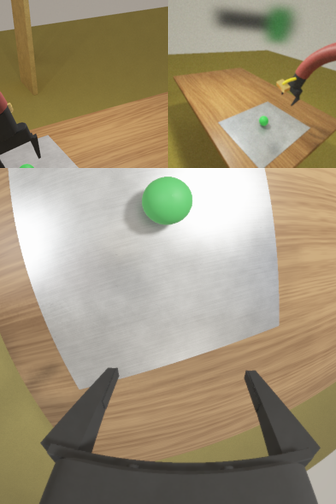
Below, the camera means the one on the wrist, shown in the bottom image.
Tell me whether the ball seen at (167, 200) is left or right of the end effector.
The ball seen at (167, 200) lies to the gripper's left.
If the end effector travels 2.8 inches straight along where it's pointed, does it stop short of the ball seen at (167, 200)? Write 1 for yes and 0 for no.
1
